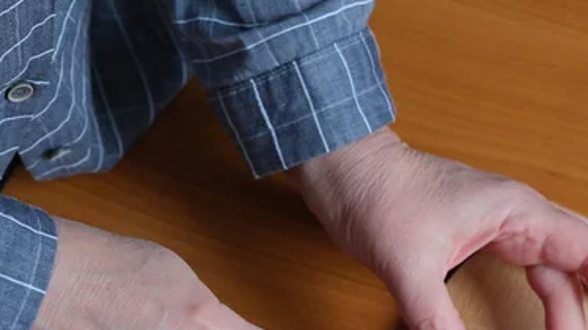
The spot at column 255, row 49 and the shirt cuff @ column 307, row 106 sit about 3.9 cm from each other.
The straight-line distance between the spot at column 305, row 305 and the spot at column 299, row 21 is 14.8 cm.
The range from the camera to the spot at column 305, row 305 is 91.4 cm.
The shirt cuff @ column 307, row 106 is at a depth of 88.9 cm.
The estimated depth of the spot at column 255, row 49 from the camera is 87.8 cm.
The camera depth at the spot at column 299, row 21 is 87.1 cm.
The z-distance from the camera to the spot at column 16, row 32 is 83.0 cm.
